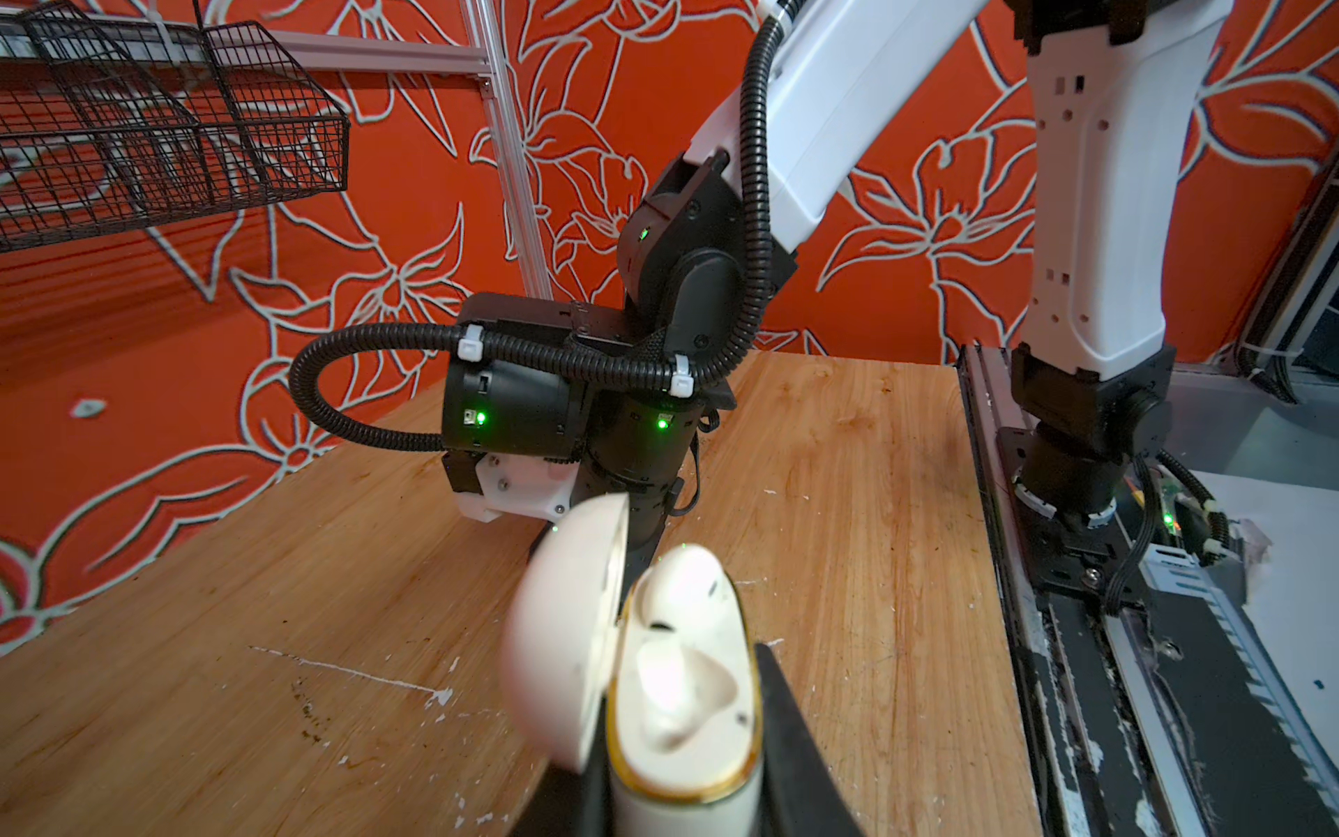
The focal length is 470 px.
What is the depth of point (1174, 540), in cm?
36.5
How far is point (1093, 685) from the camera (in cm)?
28.5
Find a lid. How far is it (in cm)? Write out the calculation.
Position in the image: (560, 632)
Endpoints: (506, 622), (616, 635)
Size in the image = sqrt((616 - 506)**2 + (635 - 622)**2) = 111 px
Actual size ~ 1.7 cm
Depth = focal length * actual size / size in the image = 470 * 1.7 / 111 = 7.2 cm
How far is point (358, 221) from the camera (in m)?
0.597
